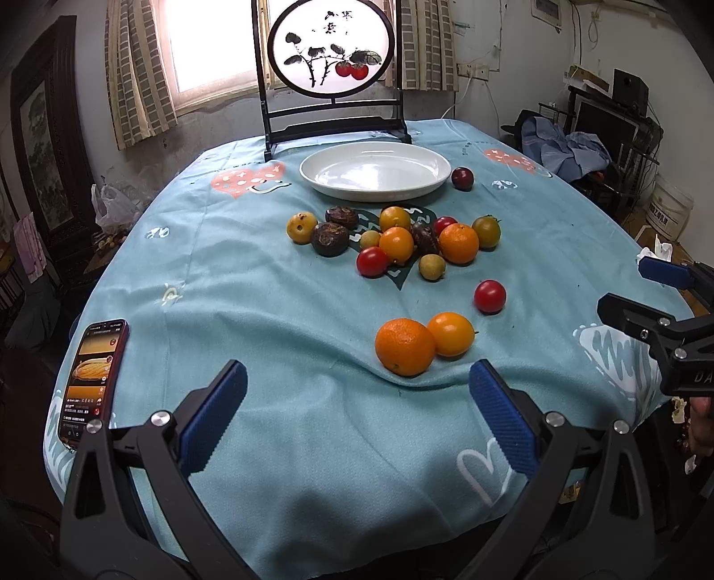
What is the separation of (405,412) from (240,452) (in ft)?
0.383

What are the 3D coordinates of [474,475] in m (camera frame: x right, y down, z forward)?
(0.072, 0.118, 0.126)

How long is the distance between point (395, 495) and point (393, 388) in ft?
0.271

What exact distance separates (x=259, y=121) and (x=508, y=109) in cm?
133.8

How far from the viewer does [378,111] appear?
1131 mm

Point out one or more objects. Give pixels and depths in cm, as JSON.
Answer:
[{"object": "dark red plum", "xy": [462, 179], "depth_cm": 41.1}, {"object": "empty white plate", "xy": [375, 172], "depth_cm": 45.9}, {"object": "black stand", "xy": [333, 67], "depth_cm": 50.7}, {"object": "blue tablecloth", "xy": [268, 312], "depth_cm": 24.8}, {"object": "smaller orange fruit", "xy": [452, 333], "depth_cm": 19.5}, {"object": "red tomato", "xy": [490, 296], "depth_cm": 22.5}]

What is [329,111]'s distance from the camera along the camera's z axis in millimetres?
1097

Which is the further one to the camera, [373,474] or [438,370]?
[438,370]

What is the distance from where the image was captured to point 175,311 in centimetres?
23.6

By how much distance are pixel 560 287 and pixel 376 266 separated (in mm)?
212

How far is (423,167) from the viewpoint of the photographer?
46.8 cm

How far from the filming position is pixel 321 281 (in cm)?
27.6

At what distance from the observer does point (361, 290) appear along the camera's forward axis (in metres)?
0.264

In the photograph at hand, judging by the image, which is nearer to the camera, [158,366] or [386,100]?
[158,366]

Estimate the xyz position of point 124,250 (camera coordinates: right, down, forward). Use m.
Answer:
(-0.386, -0.053, 0.332)

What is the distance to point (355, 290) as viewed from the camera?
0.264 meters

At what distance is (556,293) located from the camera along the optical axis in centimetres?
24.2

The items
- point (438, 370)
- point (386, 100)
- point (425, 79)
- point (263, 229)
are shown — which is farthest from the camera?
point (425, 79)
